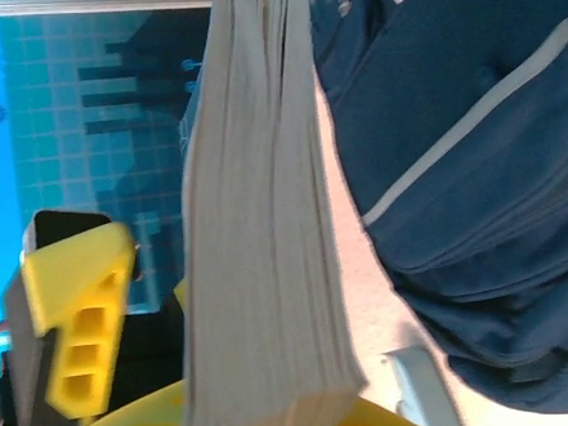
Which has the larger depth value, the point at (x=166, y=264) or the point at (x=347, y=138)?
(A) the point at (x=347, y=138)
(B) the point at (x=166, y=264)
(B)
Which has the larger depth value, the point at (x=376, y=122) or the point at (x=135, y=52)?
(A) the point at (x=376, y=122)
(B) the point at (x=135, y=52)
(B)
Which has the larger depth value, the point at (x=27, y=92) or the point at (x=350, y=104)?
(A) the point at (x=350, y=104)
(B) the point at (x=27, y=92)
(B)
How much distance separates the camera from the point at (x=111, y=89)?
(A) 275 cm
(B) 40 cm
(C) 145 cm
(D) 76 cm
(D)
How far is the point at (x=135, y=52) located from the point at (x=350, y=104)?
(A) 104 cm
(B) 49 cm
(B)
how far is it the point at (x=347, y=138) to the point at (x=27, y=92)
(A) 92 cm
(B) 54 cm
(B)
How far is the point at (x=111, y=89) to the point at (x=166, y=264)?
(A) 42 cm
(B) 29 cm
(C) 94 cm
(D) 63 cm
(B)
